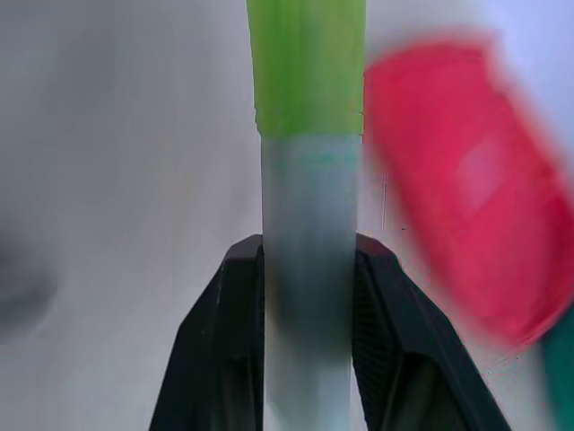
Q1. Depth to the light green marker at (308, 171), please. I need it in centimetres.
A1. 7.2 centimetres

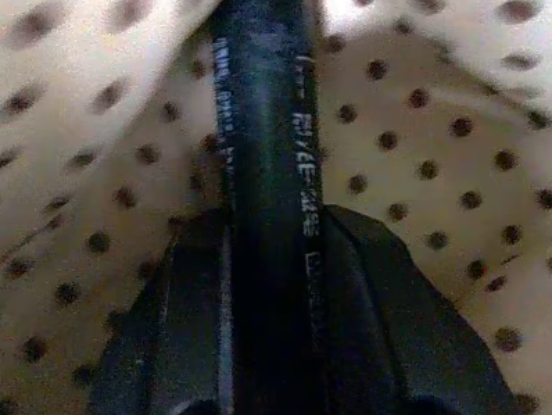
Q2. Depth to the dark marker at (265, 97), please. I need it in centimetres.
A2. 8.5 centimetres

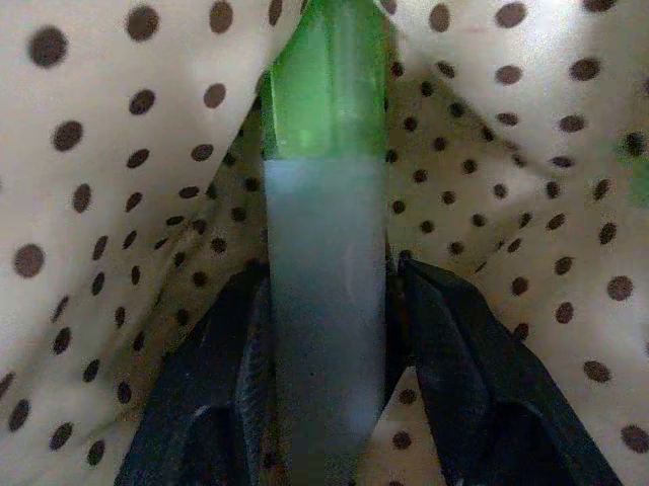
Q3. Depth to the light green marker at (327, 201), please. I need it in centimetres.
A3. 8.2 centimetres

